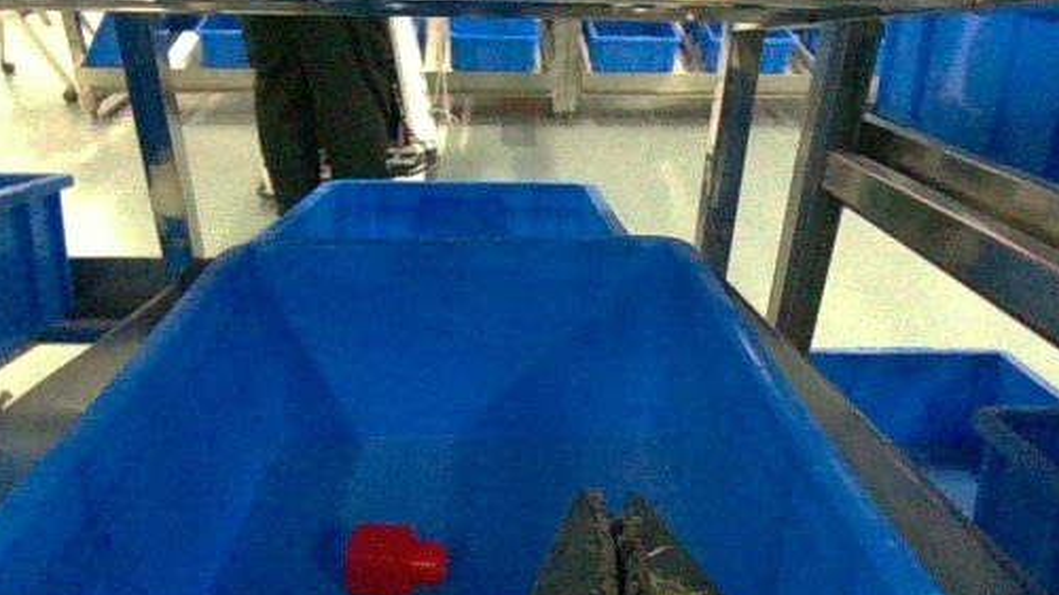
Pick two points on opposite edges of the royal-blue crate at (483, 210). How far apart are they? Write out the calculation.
Actual size ≈ 33.2 cm
Endpoints: (293, 210), (611, 210)
Apparent size = 611 - 293 = 318 px
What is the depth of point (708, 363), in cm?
51.6
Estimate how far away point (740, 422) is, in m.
0.449
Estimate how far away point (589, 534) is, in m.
0.089
